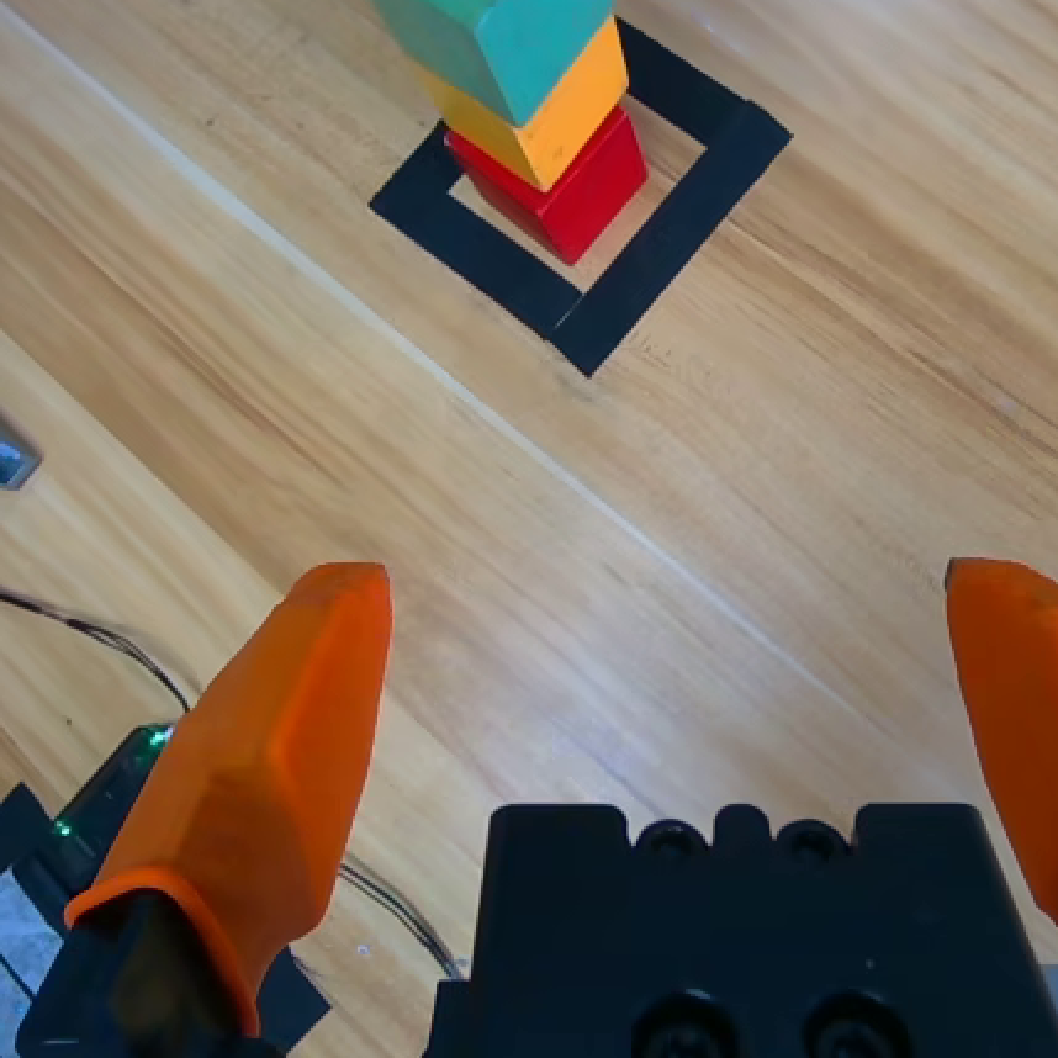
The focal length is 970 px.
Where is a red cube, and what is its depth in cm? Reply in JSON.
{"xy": [563, 218], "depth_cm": 29.1}
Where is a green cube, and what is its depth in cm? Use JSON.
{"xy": [496, 8], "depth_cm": 20.0}
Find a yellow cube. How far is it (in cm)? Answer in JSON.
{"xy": [541, 149], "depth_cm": 25.8}
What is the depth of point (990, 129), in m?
0.299
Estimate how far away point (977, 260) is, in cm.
29.5
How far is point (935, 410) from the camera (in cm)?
29.2
